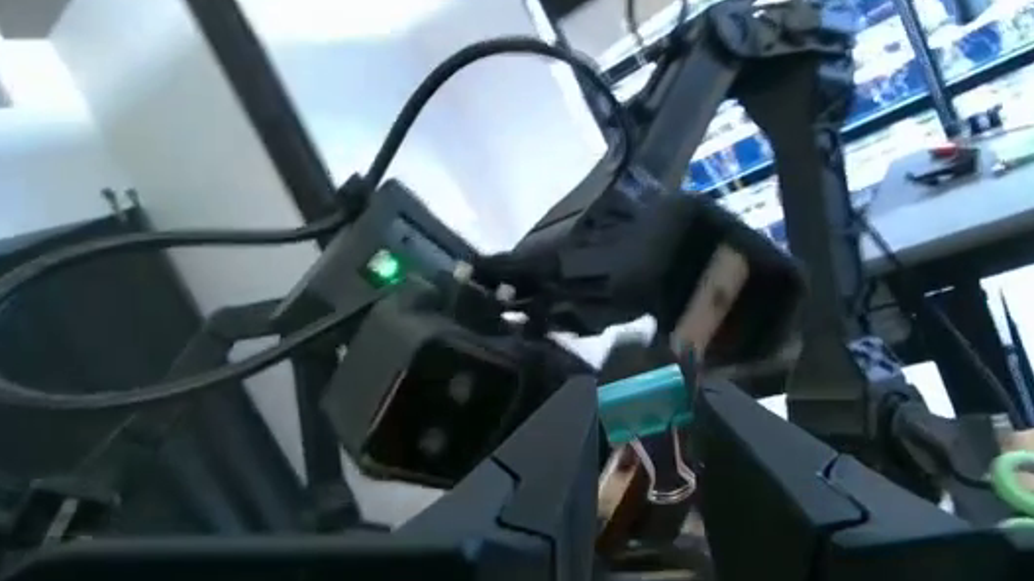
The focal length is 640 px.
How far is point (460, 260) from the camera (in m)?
0.23
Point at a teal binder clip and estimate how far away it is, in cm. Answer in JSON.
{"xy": [642, 401], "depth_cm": 10.9}
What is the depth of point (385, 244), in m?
0.23
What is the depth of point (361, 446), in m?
0.16
